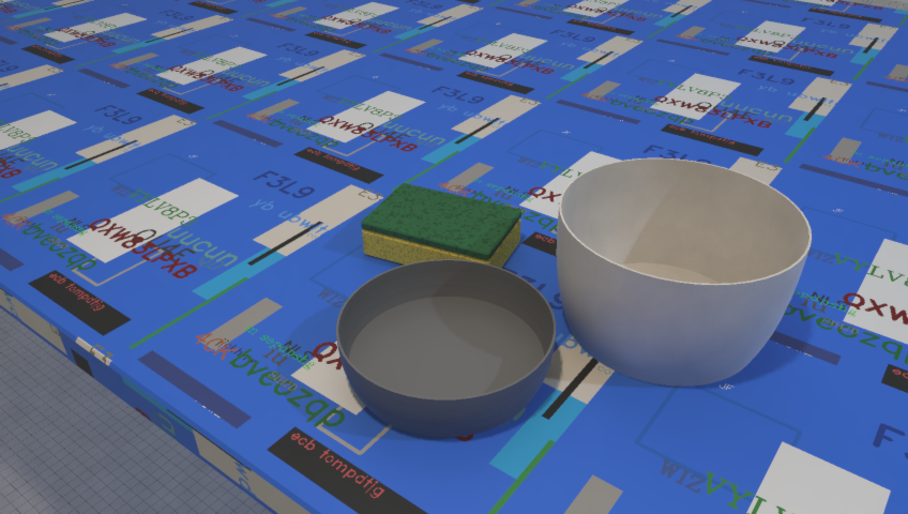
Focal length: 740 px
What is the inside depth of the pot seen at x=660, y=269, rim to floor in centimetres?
7.4

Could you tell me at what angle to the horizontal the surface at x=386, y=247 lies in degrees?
90

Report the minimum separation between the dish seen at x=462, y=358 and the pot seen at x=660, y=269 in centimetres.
1.2

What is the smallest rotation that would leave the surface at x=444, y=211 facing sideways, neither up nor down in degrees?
90

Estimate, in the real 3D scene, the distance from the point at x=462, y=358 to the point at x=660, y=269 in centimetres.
16.3

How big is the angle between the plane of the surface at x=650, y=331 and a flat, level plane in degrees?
85

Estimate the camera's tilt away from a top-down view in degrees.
56

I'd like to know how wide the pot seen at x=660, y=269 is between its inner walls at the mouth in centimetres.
13.4

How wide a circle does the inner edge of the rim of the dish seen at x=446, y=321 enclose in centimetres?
11.8

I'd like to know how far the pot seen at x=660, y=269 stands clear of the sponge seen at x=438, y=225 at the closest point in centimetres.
4.4

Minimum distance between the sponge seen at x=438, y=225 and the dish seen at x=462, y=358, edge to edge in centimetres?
1.9

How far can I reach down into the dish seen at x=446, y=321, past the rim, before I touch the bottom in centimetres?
2.5

